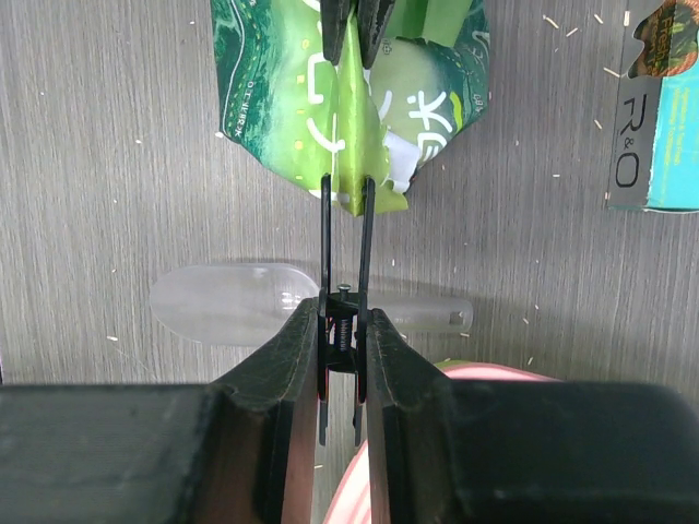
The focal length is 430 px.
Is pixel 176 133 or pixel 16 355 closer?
pixel 176 133

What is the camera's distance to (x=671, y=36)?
0.860 feet

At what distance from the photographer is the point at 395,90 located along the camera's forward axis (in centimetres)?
17.8

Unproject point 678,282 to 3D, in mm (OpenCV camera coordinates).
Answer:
(258, 16, 333)

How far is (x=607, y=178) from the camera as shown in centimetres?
32.1

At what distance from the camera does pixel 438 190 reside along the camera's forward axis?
32.4 centimetres

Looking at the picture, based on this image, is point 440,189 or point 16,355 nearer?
point 440,189

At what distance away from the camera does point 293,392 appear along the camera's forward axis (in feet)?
0.243

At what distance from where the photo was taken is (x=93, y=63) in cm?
31.1

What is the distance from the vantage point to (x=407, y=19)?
0.179 metres

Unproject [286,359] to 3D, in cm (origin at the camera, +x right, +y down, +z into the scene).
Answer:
(-1.4, 2.1, 9.4)

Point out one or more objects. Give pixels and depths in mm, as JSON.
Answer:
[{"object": "black spring clip", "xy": [347, 318], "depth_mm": 136}, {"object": "teal box", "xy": [656, 131], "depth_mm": 270}]

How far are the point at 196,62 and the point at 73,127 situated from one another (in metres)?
0.106

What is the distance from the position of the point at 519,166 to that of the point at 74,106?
336 millimetres

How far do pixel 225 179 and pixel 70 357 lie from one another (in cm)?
19.8

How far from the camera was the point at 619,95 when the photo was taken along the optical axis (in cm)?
30.8

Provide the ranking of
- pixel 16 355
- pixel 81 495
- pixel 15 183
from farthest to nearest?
pixel 16 355, pixel 15 183, pixel 81 495

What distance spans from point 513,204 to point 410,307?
0.112 m
